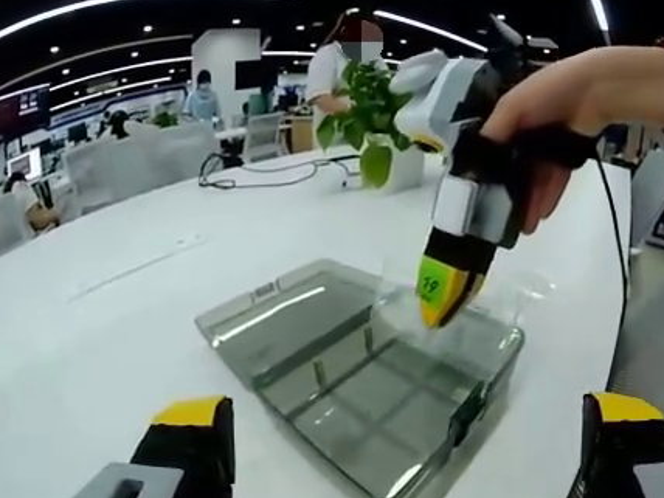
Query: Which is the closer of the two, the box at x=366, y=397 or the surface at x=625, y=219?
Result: The box at x=366, y=397
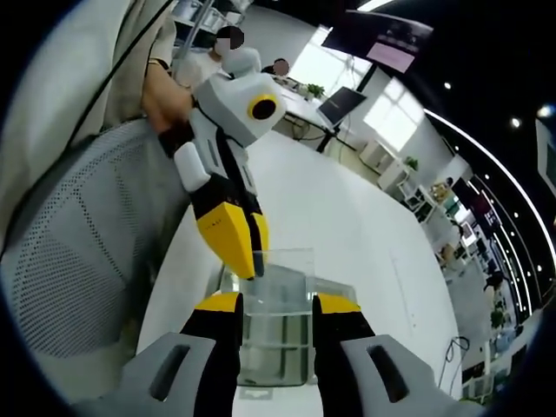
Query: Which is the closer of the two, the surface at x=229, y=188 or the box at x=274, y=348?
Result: The surface at x=229, y=188
